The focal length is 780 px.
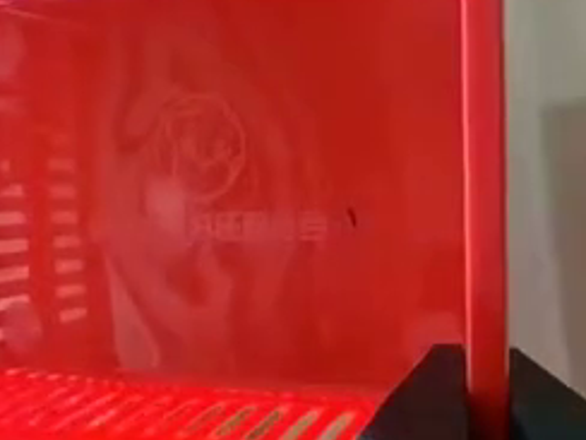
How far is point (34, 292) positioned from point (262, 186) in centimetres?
8.2

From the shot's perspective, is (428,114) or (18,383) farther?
(18,383)

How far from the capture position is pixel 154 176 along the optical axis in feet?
0.769

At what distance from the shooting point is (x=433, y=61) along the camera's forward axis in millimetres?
197

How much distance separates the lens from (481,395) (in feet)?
0.285

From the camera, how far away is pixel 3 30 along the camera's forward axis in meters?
0.251

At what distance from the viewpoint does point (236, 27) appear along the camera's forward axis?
0.221 metres

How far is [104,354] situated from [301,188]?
0.081m

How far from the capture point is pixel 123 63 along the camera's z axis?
0.237 metres

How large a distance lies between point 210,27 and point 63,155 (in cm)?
6.0

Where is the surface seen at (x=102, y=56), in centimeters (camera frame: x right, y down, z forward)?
(-5.4, -4.7, 23.9)

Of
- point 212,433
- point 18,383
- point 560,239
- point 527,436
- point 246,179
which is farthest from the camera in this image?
point 560,239

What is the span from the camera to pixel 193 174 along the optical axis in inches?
9.02

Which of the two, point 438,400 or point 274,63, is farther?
point 274,63

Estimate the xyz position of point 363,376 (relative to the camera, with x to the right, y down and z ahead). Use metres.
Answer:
(0.019, 0.042, 0.207)

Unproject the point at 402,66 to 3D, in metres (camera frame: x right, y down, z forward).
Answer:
(0.029, -0.040, 0.201)

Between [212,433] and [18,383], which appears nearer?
[212,433]

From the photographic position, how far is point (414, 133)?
0.656 feet

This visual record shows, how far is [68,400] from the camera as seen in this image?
229mm

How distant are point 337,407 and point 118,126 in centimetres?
10.4

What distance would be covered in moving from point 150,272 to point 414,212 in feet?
0.271

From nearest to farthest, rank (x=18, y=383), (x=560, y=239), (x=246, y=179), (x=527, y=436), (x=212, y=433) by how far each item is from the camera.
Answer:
(x=527, y=436) → (x=212, y=433) → (x=246, y=179) → (x=18, y=383) → (x=560, y=239)

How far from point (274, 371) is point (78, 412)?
0.175ft
